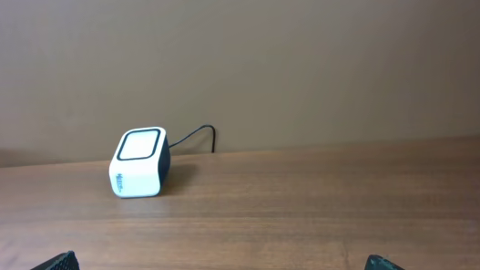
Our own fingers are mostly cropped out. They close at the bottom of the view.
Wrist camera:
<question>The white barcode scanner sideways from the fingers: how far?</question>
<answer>Left: 137 mm</answer>
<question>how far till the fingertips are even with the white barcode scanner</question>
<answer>385 mm</answer>
